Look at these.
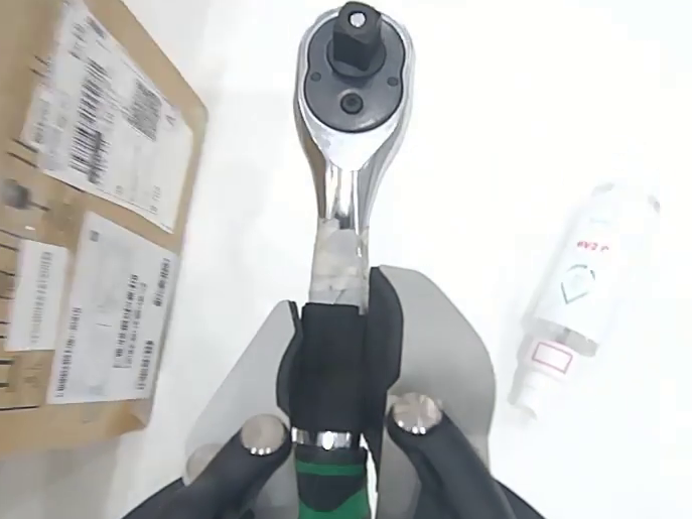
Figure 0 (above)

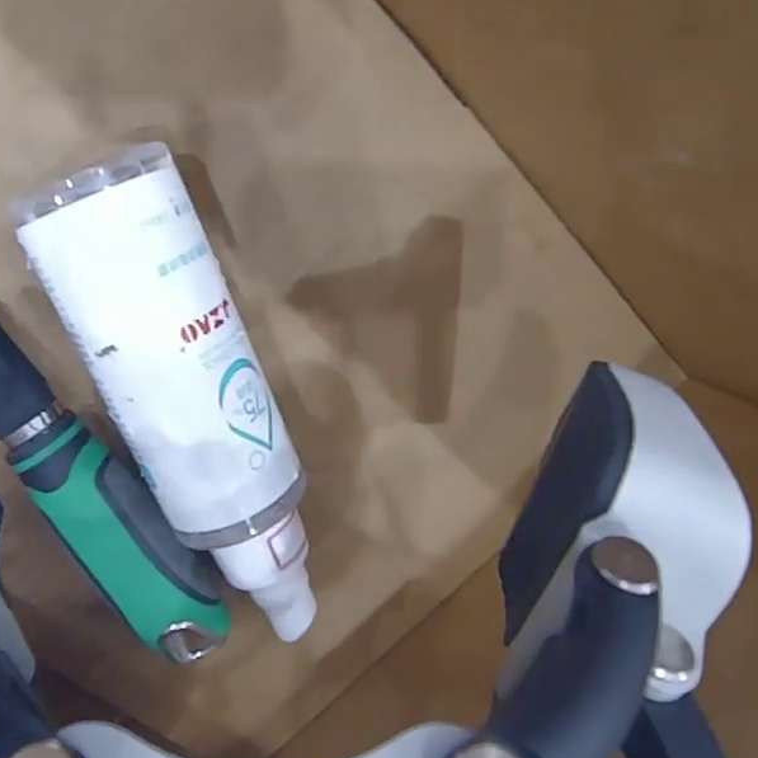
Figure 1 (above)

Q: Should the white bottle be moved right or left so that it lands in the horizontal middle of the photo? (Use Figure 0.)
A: Left.
